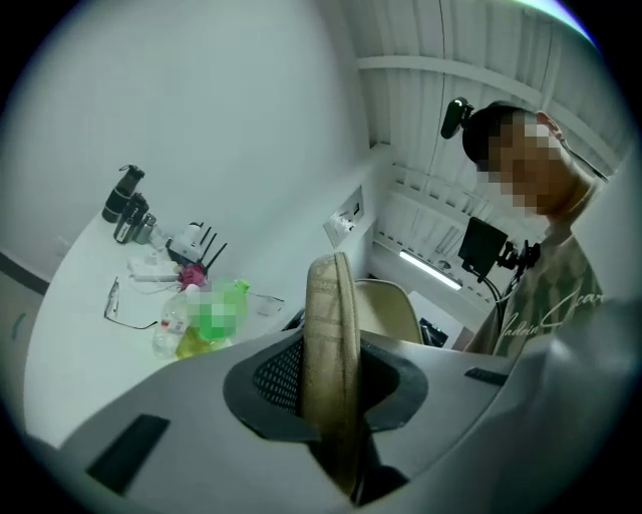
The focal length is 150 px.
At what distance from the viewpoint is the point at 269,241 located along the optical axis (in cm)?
122.4

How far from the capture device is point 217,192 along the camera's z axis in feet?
2.493

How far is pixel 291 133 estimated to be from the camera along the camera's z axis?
860 mm

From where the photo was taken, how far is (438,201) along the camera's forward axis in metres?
1.598

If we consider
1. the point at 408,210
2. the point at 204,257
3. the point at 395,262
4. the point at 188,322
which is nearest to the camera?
the point at 188,322

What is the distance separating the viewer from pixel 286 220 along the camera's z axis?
4.065 feet

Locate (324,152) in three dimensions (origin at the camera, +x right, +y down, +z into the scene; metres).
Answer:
(0.034, -0.871, 1.133)

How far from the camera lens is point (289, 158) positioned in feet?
3.157

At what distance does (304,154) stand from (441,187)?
162.1cm

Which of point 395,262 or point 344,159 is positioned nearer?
point 344,159

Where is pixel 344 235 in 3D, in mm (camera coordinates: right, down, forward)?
(273, -226, 1699)

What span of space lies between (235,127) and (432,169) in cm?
191.1

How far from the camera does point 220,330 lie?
0.295 m

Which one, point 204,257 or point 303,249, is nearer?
point 204,257

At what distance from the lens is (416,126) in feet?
3.578

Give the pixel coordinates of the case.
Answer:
(330, 330)

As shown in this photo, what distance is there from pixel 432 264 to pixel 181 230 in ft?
12.172

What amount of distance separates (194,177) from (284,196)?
631mm
